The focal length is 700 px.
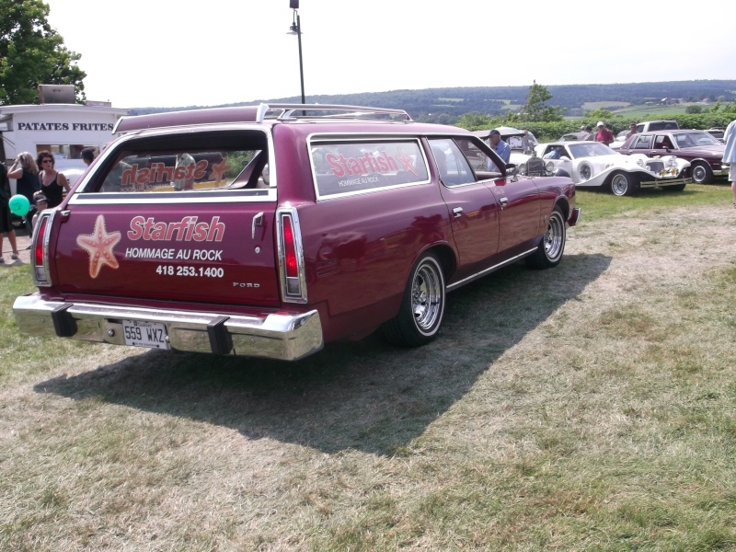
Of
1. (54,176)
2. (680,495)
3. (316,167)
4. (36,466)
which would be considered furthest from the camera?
(54,176)

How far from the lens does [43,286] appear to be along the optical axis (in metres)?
4.62

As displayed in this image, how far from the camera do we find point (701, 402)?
3896mm

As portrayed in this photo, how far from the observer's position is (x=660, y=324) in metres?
5.40

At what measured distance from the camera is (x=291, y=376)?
15.4 feet

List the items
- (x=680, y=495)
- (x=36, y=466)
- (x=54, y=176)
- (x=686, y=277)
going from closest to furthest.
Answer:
(x=680, y=495) → (x=36, y=466) → (x=686, y=277) → (x=54, y=176)

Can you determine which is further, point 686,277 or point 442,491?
point 686,277

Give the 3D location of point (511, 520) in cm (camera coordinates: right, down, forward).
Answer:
(59, 100, 287)

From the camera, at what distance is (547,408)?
395 centimetres

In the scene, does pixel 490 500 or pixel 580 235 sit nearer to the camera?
pixel 490 500

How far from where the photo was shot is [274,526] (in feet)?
9.63

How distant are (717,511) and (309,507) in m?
1.69

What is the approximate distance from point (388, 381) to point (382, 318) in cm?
41

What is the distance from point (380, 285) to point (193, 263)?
1.16m

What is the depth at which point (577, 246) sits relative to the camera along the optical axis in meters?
9.06

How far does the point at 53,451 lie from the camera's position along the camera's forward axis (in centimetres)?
372

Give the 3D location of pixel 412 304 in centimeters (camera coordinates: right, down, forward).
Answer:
(32, 21, 496)

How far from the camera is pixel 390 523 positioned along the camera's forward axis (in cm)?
291

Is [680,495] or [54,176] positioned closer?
[680,495]

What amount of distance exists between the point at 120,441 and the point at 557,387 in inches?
100

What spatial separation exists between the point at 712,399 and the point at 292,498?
2429mm

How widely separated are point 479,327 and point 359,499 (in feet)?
9.04

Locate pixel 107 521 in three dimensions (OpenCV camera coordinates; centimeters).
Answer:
(-113, 107, 303)
